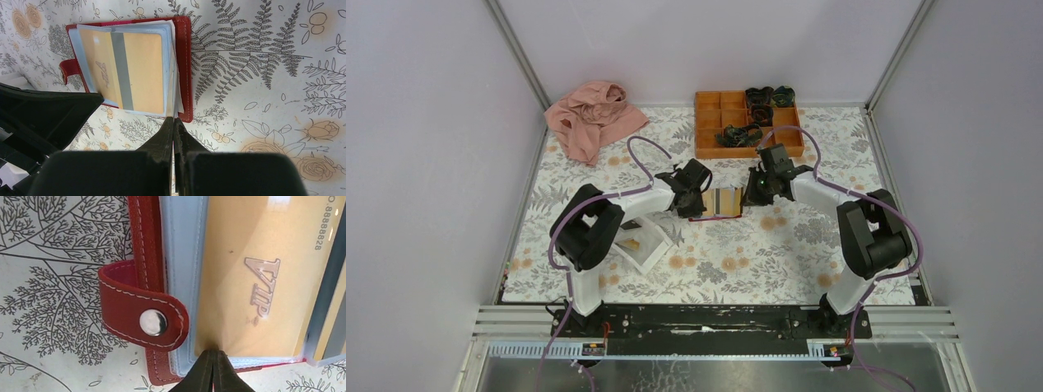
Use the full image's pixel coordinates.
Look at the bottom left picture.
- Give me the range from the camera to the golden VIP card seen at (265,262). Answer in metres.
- about 0.125 m
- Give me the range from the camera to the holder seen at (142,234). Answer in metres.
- about 0.122 m
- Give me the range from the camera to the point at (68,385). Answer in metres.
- about 0.150 m
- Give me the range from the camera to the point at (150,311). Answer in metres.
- about 0.108 m
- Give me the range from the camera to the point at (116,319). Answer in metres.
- about 0.115 m
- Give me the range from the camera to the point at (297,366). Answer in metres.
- about 0.164 m
